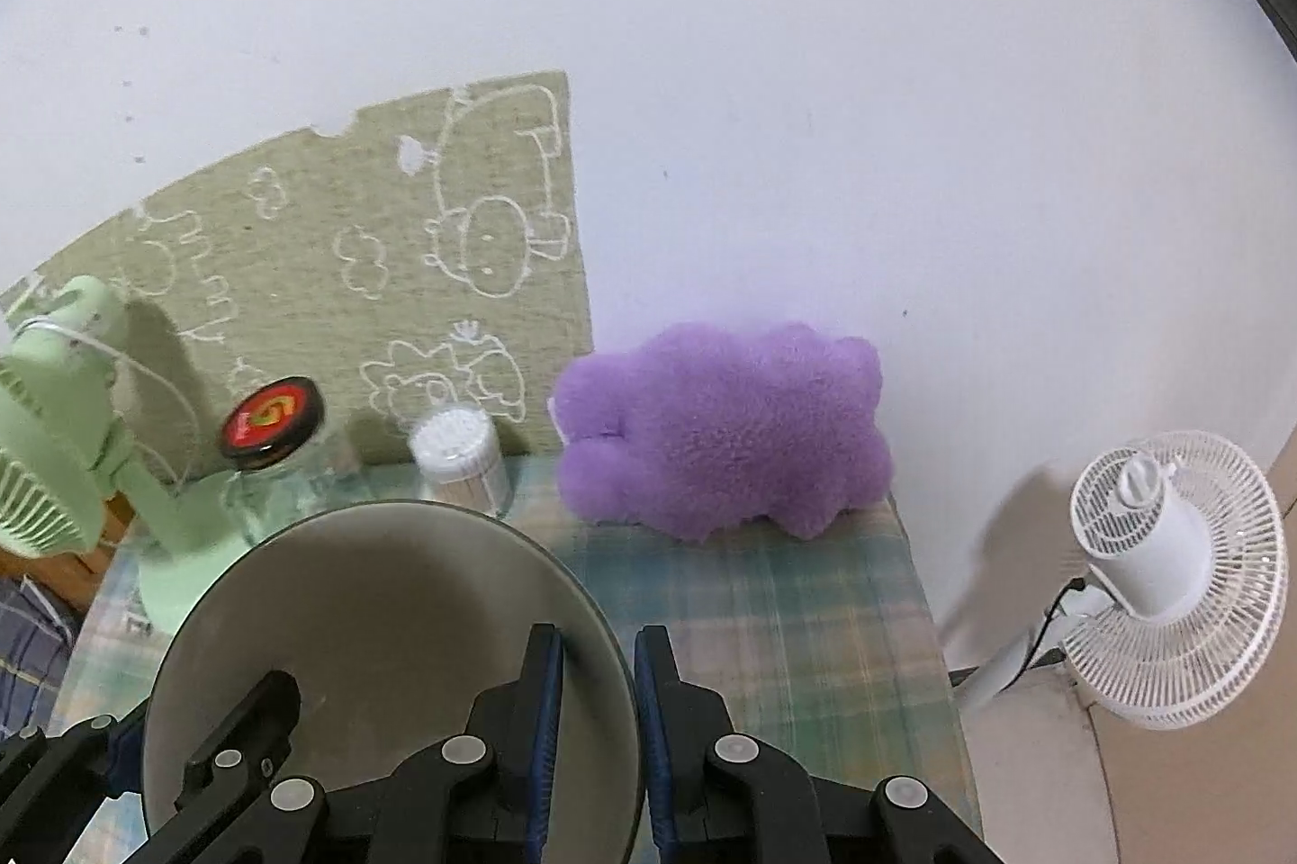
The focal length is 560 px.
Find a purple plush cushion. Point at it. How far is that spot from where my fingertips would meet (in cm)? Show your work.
Where the fingertips would meet: at (598, 654), depth: about 12.9 cm
Purple plush cushion: at (716, 436), depth: about 31.2 cm
Ahead = object depth - fingertip depth = 31.2 - 12.9 = 18.3 cm
Right of the fingertips: about 7.0 cm
Down from the fingertips: about -7.4 cm
Straight-line distance = sqrt(ahead^2 + right^2 + down^2) = sqrt(18.3^2 + 7.0^2 + (-7.4)^2) = 20.9 cm
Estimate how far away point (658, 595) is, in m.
0.34
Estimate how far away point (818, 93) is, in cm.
22.9
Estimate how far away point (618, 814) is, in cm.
9.0
